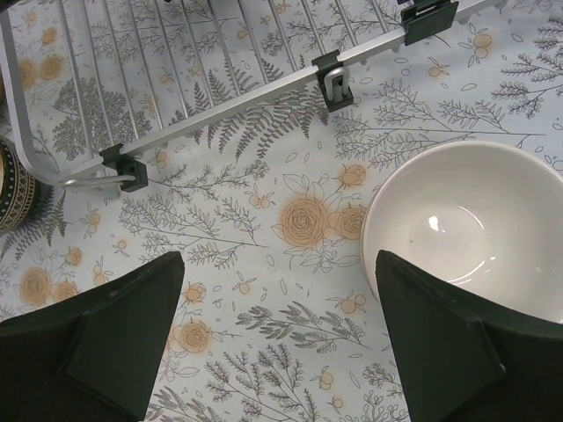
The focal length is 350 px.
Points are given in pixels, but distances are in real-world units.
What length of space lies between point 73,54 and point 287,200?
0.947ft

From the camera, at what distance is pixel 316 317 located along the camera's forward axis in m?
0.282

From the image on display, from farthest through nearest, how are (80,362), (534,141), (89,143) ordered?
(89,143) → (534,141) → (80,362)

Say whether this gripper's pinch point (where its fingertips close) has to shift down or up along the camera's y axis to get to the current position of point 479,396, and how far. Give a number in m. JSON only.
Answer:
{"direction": "down", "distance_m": 0.018}

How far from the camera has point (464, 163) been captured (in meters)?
0.196

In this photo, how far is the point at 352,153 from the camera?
0.288 m

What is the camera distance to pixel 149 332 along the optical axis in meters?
0.111

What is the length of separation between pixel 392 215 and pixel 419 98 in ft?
0.391

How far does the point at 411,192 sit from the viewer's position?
216mm

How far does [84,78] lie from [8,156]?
4.57 inches

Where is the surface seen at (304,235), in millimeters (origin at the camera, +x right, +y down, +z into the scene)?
(19, 17, 291)

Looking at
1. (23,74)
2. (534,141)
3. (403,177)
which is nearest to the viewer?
(403,177)

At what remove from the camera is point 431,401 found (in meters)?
0.094

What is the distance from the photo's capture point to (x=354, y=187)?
0.285m

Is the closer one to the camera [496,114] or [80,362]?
[80,362]

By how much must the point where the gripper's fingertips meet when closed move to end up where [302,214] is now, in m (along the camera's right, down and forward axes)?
(0.019, -0.020, 0.144)

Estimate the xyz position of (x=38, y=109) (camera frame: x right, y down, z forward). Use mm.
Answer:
(-269, -116, 377)

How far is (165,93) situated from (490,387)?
1.142ft

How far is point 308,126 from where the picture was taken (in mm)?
299

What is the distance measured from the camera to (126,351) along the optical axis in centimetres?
9.5

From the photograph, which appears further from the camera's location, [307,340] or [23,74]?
[23,74]

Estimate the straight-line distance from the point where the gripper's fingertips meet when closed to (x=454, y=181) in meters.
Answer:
0.137

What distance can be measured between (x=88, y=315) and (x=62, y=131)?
362 millimetres

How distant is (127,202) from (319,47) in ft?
0.759

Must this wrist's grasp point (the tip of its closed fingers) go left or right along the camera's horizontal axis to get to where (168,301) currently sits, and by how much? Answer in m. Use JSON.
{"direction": "left", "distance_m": 0.041}

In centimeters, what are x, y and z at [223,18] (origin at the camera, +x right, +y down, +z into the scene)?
(-5.6, -18.9, 33.1)

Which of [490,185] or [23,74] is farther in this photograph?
[23,74]
